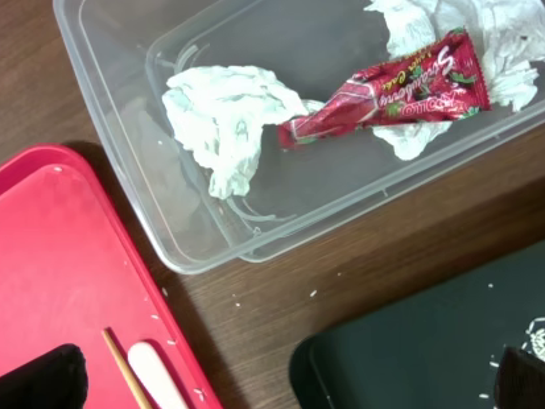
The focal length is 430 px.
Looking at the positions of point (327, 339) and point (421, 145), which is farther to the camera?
point (327, 339)

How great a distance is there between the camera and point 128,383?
330mm

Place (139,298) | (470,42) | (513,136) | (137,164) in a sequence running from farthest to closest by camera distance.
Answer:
(139,298) → (513,136) → (470,42) → (137,164)

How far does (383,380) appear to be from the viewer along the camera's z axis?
0.295 metres

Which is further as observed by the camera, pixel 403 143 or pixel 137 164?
pixel 403 143

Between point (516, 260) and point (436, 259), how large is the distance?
0.172 ft

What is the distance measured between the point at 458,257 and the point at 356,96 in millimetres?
131

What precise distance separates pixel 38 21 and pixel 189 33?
5.41 inches

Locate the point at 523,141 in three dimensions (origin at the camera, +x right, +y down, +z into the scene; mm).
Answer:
(172, -43, 286)

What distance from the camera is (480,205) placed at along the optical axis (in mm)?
289

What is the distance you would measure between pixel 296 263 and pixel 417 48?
0.168 meters

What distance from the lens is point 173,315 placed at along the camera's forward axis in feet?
1.077

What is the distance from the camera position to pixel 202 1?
1.062 ft

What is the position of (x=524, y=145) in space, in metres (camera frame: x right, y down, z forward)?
(0.173, -0.040, 0.285)

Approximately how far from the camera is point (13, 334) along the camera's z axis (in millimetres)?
354

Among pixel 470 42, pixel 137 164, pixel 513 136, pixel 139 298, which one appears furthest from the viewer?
pixel 139 298

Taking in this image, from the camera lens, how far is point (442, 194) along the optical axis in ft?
0.965

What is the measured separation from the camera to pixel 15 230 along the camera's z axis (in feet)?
1.175

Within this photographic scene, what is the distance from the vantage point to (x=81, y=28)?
0.246 meters

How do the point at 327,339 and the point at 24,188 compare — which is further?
the point at 24,188

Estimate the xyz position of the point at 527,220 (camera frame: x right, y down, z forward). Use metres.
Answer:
(0.174, 0.011, 0.283)

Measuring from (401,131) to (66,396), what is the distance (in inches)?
9.75

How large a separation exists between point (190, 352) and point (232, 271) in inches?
2.67
